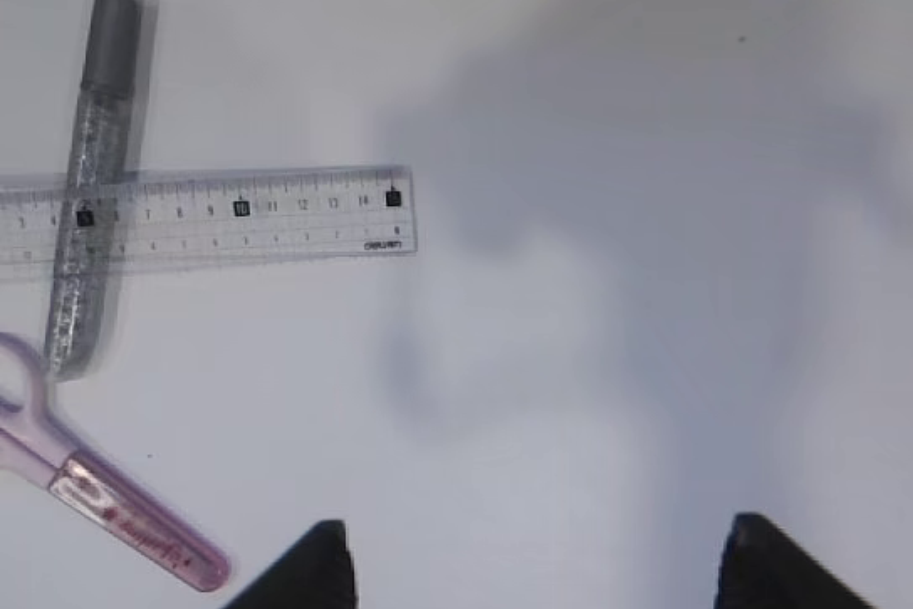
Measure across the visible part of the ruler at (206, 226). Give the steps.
Actual size ≈ 3.2 cm
Endpoints: (202, 173), (209, 266)
Apparent size = sqrt((209 - 202)^2 + (266 - 173)^2) = 93 px
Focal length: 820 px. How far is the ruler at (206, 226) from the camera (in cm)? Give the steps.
Distance from the camera = focal length * actual size / apparent size = 820 * 3.2 / 93 = 28.2 cm
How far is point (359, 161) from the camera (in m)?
0.281
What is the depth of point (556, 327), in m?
0.287
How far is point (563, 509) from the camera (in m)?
0.296
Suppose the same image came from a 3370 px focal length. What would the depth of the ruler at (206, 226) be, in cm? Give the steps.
Distance from the camera = focal length * actual size / apparent size = 3370 * 3.2 / 93 = 116.0 cm
